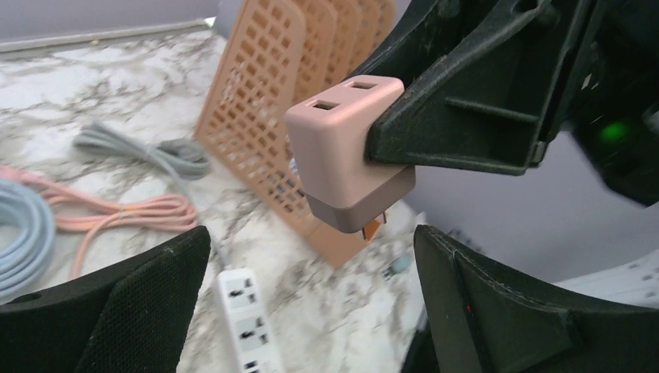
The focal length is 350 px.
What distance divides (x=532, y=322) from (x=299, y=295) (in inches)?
17.91

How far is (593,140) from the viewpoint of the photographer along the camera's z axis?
23.1 cm

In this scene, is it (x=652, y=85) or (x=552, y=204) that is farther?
(x=552, y=204)

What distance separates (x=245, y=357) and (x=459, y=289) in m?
0.344

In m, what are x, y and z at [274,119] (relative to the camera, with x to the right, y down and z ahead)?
(-0.075, -0.093, 0.484)

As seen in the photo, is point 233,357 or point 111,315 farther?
point 233,357

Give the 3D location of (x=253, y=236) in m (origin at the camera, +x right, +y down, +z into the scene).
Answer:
(-0.112, 0.074, 0.512)

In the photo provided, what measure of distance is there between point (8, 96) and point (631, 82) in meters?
0.650

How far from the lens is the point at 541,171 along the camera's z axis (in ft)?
2.169

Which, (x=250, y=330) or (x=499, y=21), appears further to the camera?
(x=250, y=330)

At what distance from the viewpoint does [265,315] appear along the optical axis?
418 mm

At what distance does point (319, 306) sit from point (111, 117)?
41.0cm

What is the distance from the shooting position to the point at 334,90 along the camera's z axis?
126 mm

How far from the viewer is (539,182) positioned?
2.201 ft

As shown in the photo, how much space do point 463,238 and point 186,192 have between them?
1.968 feet

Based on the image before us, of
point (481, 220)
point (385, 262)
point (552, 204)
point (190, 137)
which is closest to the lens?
point (190, 137)

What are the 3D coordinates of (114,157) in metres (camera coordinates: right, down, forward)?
(-0.294, -0.040, 0.473)

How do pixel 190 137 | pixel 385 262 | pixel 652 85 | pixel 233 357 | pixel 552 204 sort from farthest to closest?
pixel 552 204, pixel 385 262, pixel 190 137, pixel 233 357, pixel 652 85

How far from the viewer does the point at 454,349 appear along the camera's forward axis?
4.10 inches

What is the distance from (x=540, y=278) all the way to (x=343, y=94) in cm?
81.6

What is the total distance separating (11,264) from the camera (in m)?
0.312

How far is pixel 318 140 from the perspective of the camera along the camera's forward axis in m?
0.110

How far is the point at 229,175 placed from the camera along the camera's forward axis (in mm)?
559
